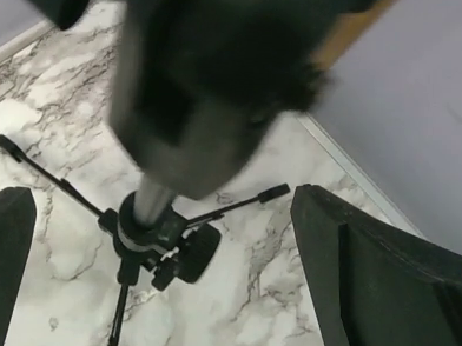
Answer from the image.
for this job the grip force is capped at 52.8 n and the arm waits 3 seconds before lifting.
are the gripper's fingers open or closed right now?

open

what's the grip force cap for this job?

the grip force is capped at 52.8 n.

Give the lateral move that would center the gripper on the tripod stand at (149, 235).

Left 0.5 centimeters

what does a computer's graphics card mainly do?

it mainly does the work of drawing images and video for the screen.

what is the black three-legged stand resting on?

it's resting on a white marble-patterned floor.

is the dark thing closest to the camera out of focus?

yes, it's blurry

